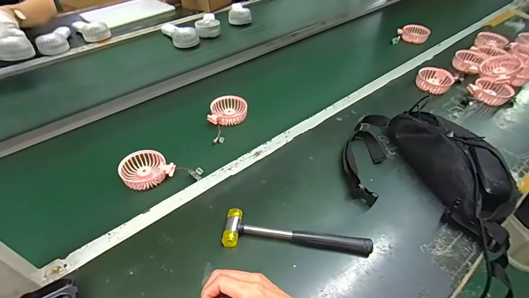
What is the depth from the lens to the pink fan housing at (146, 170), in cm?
58.9
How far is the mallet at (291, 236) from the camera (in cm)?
47.2
